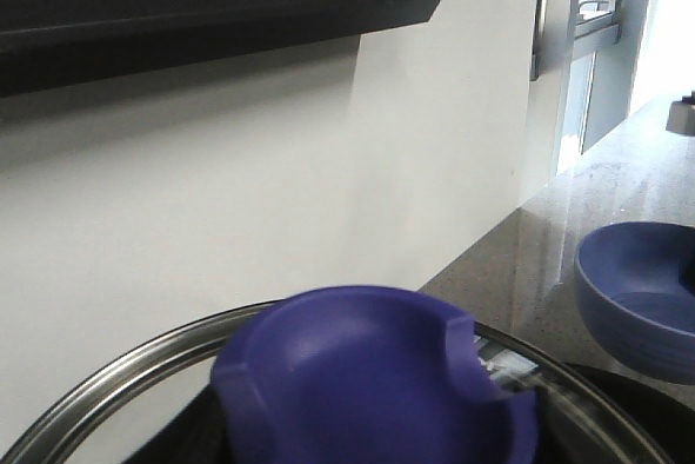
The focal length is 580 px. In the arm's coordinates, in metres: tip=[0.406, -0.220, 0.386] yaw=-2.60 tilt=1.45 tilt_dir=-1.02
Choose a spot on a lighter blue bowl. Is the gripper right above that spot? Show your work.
Lighter blue bowl: pixel (675, 336)
Spot straight below the gripper: (374, 424)
Error right in the picture: about 0.173 m
Error up in the picture: about 0.198 m
Picture right, in the arm's axes = (cos(yaw), sin(yaw)) = (cos(-2.60), sin(-2.60)) = (-0.857, -0.516)
Picture up, in the arm's axes = (-sin(yaw), cos(yaw)) = (0.516, -0.857)
Move = error right * picture right + error up * picture up = 0.173 * (-0.857, -0.516) + 0.198 * (0.516, -0.857) = (-0.046, -0.259) m
Goal = tip + move = (0.406, -0.220) + (-0.046, -0.259) = (0.360, -0.479) m
Length of the move = sqrt((-0.046)^2 + (-0.259)^2) = 0.263 m
Lined up (within 0.02 m)? 0.263 >= 0.02, so no
